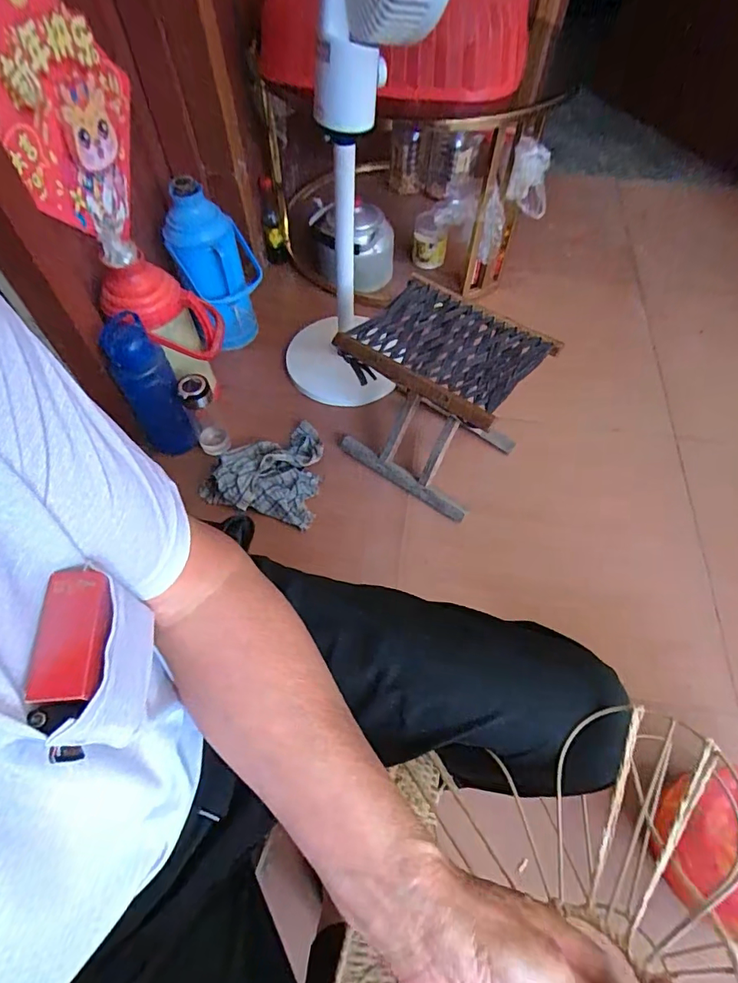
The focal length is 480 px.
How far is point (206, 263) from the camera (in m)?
1.020
